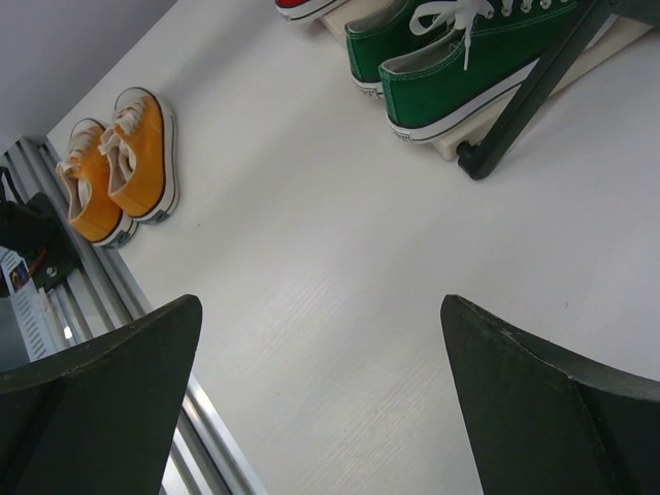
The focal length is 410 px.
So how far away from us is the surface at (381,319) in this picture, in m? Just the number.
0.359
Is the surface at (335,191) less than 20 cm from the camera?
no
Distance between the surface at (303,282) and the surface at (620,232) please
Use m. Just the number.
0.273
